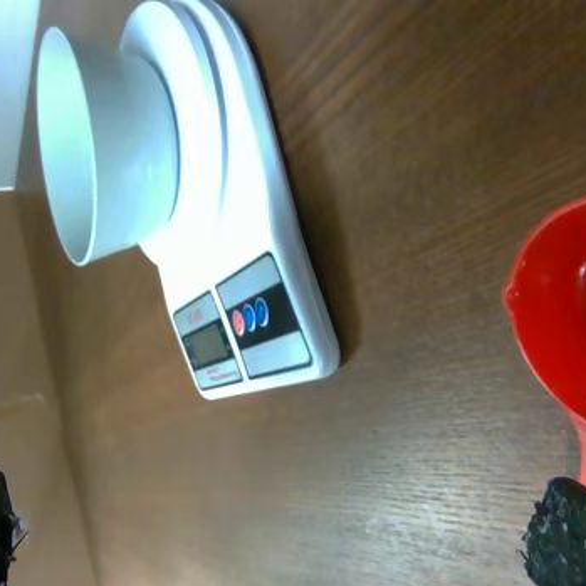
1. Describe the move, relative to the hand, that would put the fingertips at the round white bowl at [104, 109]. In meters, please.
Left: 0.08 metres, up: 0.05 metres, forward: 0.18 metres.
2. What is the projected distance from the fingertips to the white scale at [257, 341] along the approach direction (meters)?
0.18 metres.
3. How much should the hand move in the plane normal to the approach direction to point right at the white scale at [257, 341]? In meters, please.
Left: 0.01 metres, down: 0.07 metres.
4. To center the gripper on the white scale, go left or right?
Left.
